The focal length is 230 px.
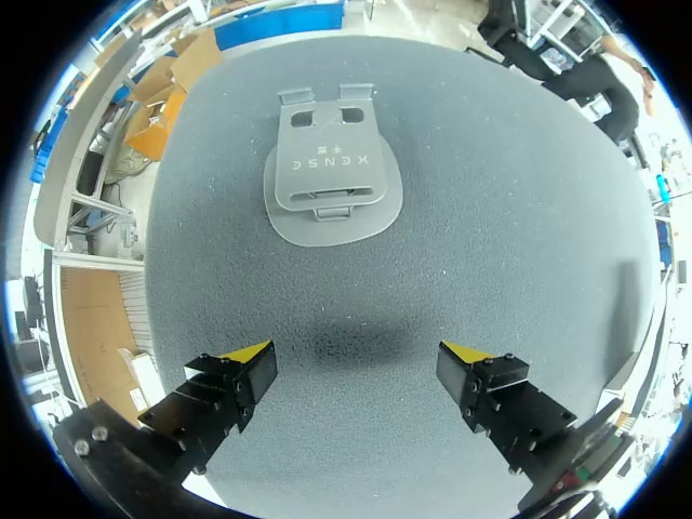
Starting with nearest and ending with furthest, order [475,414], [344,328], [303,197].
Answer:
[475,414]
[303,197]
[344,328]

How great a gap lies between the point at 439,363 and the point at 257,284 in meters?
0.11

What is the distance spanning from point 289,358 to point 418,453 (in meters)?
0.12

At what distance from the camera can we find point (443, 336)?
0.13 meters

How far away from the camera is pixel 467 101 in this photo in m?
0.15

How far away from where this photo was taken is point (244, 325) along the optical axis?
0.418 ft

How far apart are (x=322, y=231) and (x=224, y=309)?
0.08 metres

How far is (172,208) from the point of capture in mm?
128

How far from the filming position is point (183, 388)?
0.05 metres

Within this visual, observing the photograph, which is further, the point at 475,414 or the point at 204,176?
the point at 204,176

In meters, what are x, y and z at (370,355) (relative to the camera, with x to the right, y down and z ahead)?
(0.008, 0.053, 0.131)

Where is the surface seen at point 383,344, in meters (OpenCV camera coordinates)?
(0.016, 0.046, 0.132)

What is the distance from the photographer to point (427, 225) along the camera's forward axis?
138mm

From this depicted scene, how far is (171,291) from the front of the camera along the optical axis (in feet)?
0.41

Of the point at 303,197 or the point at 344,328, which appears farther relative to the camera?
the point at 344,328

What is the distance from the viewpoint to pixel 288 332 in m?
0.13

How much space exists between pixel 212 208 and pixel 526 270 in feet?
0.77

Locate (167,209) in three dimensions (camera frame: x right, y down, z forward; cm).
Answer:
(-14.7, -4.5, 12.7)

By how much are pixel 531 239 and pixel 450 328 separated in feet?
0.33

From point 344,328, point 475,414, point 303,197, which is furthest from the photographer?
point 344,328

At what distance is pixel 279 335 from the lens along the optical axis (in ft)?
0.42

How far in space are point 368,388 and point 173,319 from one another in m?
0.15

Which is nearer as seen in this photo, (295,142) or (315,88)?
(295,142)
